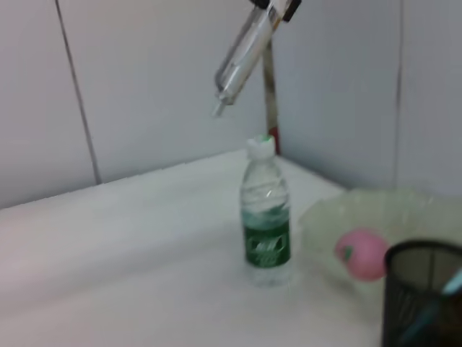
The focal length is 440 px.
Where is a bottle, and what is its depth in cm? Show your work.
Position in the image: (265, 207)
Edge pixels: (262, 136), (267, 285)
Apparent span = sqrt((267 - 262)^2 + (285 - 136)^2) = 149 px
Real span: about 18.3 cm
Depth = focal length * real span / apparent span = 440 * 18.3 / 149 = 54.0 cm
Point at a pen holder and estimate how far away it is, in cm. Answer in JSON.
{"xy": [422, 317], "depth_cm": 35.7}
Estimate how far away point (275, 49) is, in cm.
96.0
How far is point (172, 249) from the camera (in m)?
0.64
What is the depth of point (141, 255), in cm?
63.3
